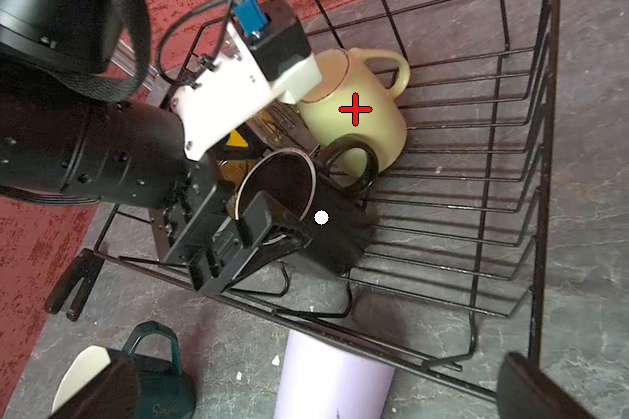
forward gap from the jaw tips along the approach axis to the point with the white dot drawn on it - 177 mm.
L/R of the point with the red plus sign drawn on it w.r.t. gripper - Right.
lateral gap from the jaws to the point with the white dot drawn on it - Right by 6 mm.
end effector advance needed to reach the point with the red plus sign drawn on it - 239 mm.
